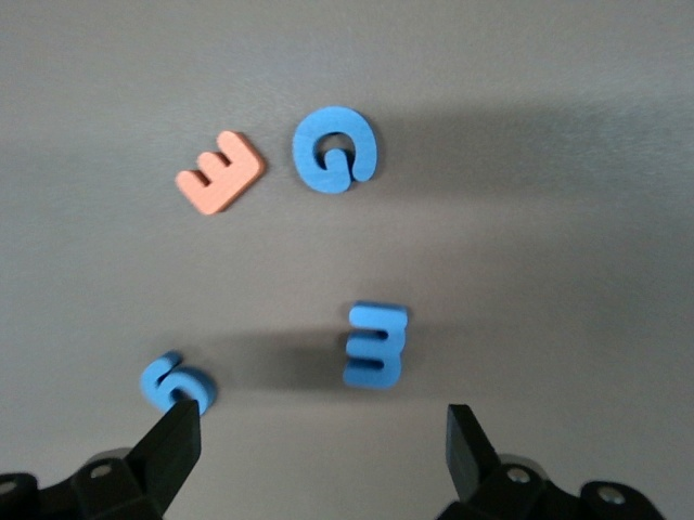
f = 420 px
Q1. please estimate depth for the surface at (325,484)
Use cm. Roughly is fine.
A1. 19cm.

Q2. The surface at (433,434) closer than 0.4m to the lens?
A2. Yes.

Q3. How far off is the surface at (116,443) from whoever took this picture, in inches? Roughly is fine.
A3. 8in.

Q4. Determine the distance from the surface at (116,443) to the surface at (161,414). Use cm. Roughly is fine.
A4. 3cm.

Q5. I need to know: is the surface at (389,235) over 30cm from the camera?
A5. No.

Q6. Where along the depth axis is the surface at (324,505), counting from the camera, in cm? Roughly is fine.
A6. 19cm.

